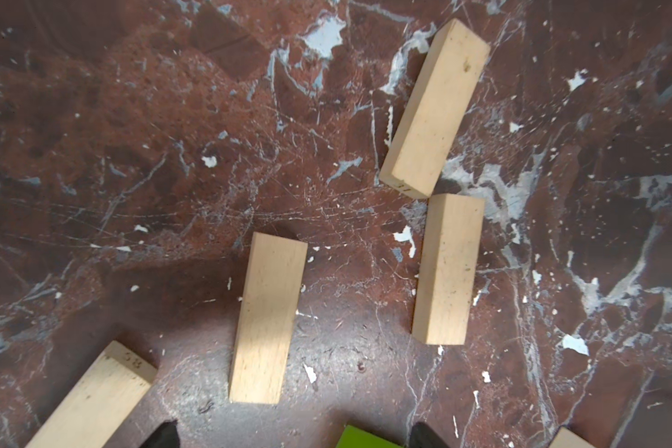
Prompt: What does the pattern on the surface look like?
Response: It is reddish-brown and marbled, with pale grey and white veins and patches.

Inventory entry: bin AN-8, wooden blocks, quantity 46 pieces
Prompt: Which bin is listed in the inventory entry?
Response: Bin AN-8

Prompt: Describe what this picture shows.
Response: Several plain wooden blocks lie scattered on a dark reddish marbled surface, with part of a green object at the bottom edge.

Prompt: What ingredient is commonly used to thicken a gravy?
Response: Flour or cornstarch

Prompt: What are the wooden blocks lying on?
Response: They are lying on a reddish-brown marbled surface.

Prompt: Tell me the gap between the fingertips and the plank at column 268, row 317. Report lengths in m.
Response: approx. 0.060 m

